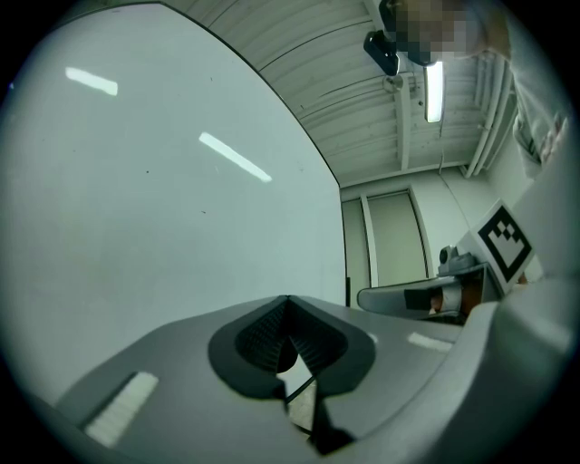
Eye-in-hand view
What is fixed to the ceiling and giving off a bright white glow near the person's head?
a long tube-shaped light

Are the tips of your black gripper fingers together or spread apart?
together

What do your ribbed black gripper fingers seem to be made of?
rubber or flexible plastic

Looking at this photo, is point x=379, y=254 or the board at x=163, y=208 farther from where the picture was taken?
point x=379, y=254

